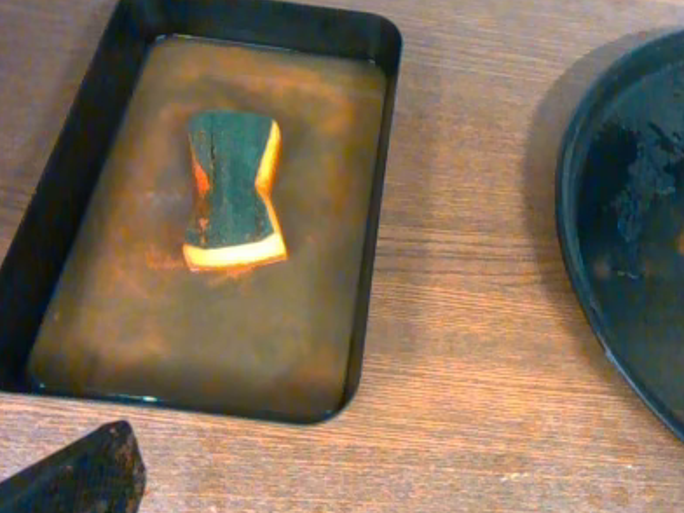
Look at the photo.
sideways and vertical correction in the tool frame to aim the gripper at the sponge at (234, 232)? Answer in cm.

Left 10.3cm; down 5.6cm

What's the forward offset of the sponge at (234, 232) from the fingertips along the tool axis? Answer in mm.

213mm

